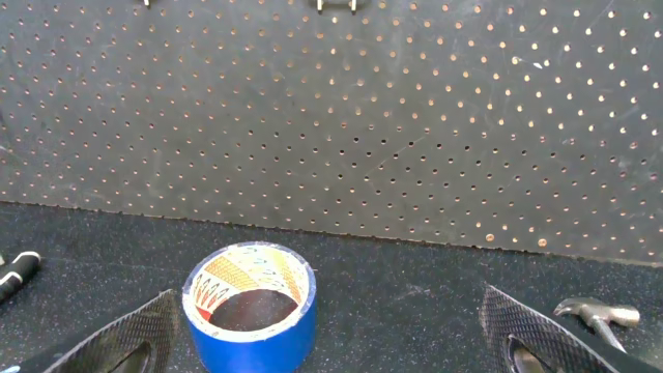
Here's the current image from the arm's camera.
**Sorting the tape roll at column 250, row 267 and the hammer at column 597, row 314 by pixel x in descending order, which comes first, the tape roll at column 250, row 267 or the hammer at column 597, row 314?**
the hammer

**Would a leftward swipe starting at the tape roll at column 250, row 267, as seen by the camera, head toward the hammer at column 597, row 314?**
no

